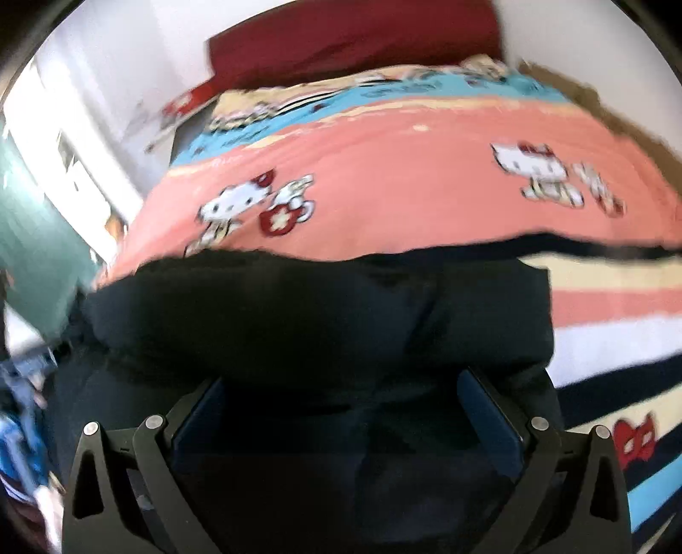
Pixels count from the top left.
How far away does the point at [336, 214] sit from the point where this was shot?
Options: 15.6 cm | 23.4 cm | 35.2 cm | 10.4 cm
35.2 cm
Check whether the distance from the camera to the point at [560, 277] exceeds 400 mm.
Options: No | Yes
No
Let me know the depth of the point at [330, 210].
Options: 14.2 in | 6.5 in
14.2 in
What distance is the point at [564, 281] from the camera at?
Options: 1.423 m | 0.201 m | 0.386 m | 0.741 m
0.201 m
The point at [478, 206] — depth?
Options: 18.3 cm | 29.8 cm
29.8 cm
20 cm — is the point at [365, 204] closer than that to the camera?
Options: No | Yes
No
